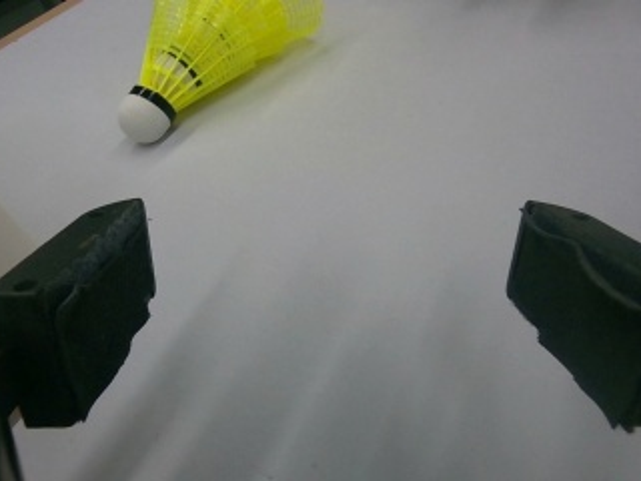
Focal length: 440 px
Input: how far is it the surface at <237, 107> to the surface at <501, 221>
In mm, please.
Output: Close to 157 mm.
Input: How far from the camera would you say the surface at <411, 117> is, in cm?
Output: 21.5 cm or so.
